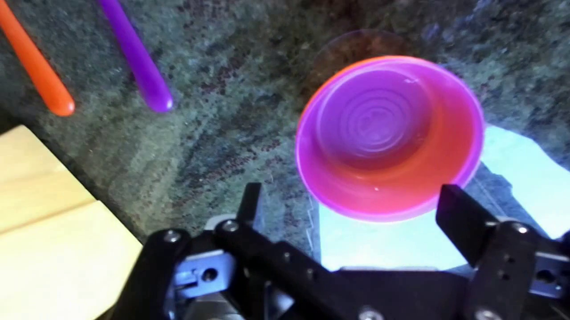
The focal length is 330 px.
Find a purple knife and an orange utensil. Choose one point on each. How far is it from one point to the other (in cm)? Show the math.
Purple knife: pixel (155, 92), depth ≈ 25.4 cm
Orange utensil: pixel (50, 88), depth ≈ 25.7 cm
Offset in the image plane ≈ 8.3 cm
Depth offset = 25.7 - 25.4 = 0.3 cm
Total distance = sqrt(offset in the image plane^2 + depth offset^2) = sqrt(8.3^2 + 0.3^2) = 8.3 cm
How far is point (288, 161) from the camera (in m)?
0.28
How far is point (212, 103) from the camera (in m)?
0.26
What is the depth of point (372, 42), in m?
0.23
